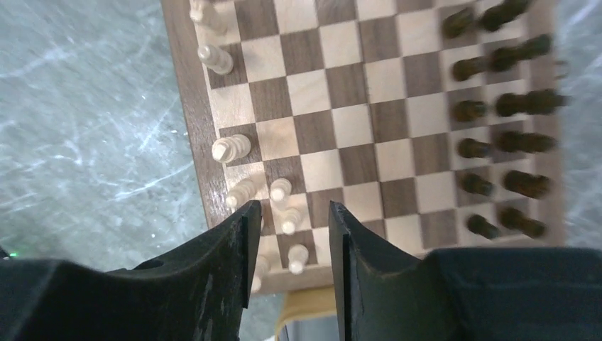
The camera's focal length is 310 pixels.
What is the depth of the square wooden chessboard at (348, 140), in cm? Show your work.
Real span ≈ 28.6 cm
Edges: (192, 147), (558, 131)
Apparent span = √((558 − 192)² + (147 − 131)²) = 366 px
Depth = focal length × real span ÷ apparent span = 310 × 28.6 ÷ 366 = 24.2 cm
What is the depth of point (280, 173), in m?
0.25
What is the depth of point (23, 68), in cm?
26.5
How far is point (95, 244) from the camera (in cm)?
28.6
